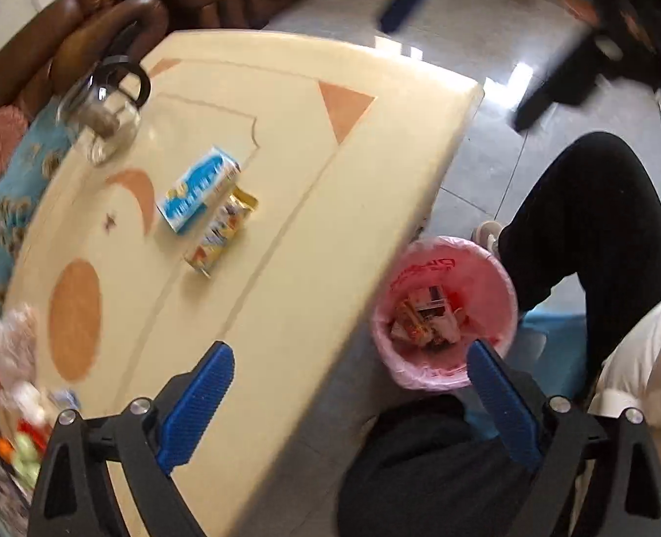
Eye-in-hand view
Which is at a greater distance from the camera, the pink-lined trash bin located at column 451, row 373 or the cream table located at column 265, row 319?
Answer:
The pink-lined trash bin is deeper.
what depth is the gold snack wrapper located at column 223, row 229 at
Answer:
Estimated at 31.5 centimetres.
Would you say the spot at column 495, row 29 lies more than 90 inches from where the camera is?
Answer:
No
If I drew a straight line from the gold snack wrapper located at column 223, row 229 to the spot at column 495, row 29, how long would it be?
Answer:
They're about 161.8 centimetres apart.
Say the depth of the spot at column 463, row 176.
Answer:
It's about 80.3 centimetres away.
